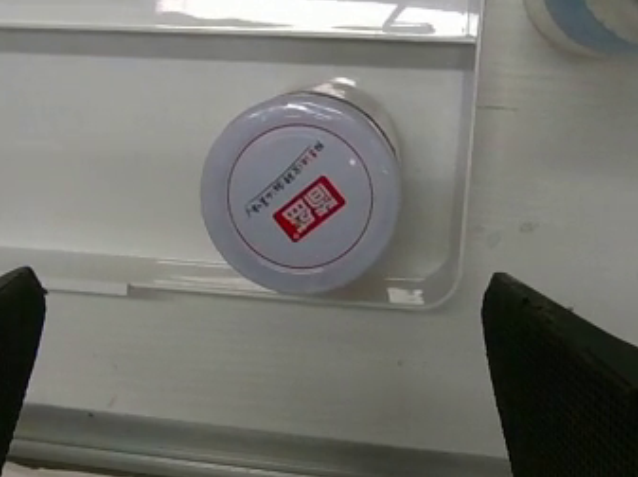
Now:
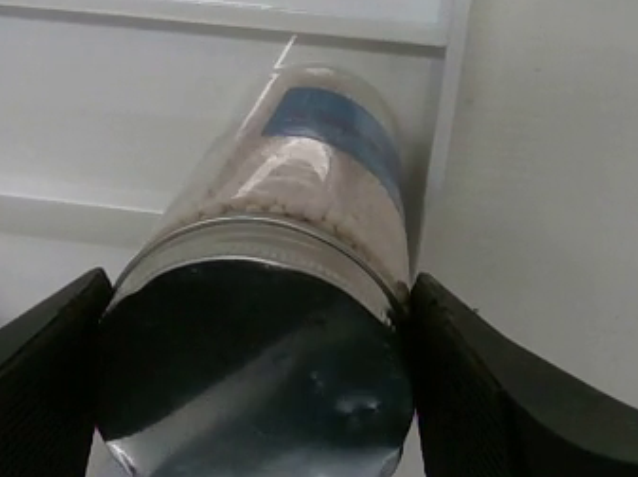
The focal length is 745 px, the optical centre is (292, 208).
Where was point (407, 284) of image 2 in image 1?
on the gripper
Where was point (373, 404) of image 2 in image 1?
moved
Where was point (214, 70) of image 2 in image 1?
out of view
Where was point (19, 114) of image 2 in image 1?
out of view
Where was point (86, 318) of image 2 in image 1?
on the gripper
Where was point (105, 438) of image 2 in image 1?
on the gripper
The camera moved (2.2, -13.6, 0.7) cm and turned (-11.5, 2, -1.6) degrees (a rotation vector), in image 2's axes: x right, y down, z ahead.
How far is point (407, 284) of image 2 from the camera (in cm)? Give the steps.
In image 1: it moves with the camera, so can't triangulate
Depth ≈ 14.8 cm
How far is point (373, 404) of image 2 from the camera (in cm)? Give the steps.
In image 1: it moved, so can't triangulate
Depth ≈ 12.2 cm
